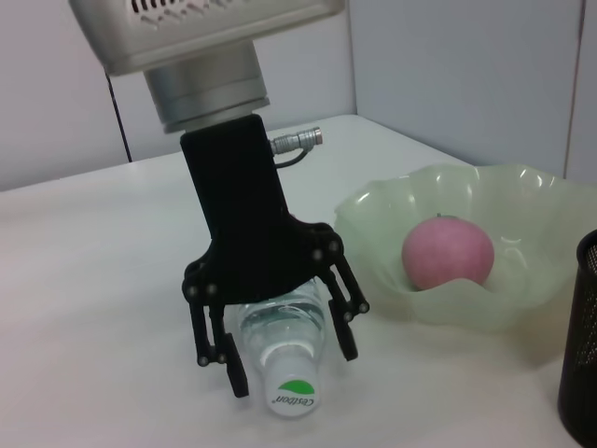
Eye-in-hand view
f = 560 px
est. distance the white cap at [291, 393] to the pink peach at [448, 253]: 0.163 meters.
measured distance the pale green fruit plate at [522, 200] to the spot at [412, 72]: 0.315 meters.
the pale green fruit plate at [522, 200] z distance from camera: 0.496 meters.
